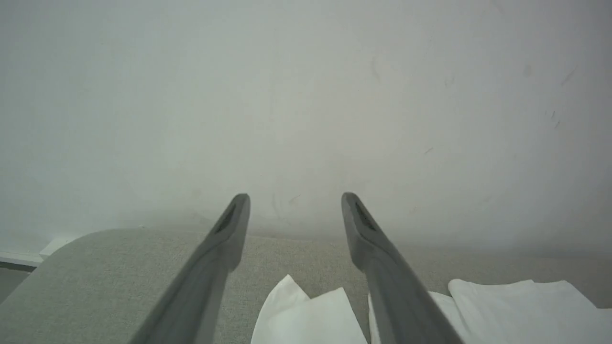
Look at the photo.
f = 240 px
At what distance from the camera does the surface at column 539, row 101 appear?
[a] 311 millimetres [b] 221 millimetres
[a]
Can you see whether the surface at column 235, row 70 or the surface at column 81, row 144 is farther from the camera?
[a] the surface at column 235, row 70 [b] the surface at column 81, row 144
[b]
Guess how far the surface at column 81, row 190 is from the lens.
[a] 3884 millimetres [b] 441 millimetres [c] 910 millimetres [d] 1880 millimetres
[b]
